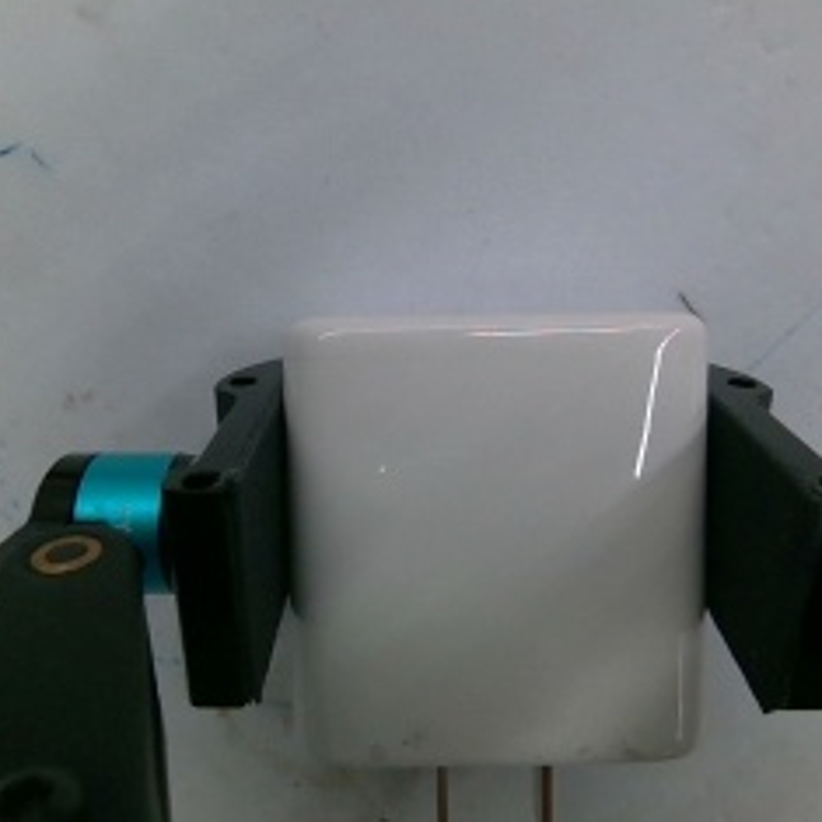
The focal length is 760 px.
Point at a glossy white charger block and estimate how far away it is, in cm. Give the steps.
Location: (487, 568)
Opposite edges: (494, 323), (494, 764)
Size in pixels = 764 - 323 = 441 px
Real size ≈ 4.3 cm
Distance from the camera = focal length · real size / size in pixels = 760 · 4.3 / 441 = 7.4 cm
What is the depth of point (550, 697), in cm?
7.4
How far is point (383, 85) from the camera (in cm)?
10.5
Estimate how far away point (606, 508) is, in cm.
7.2
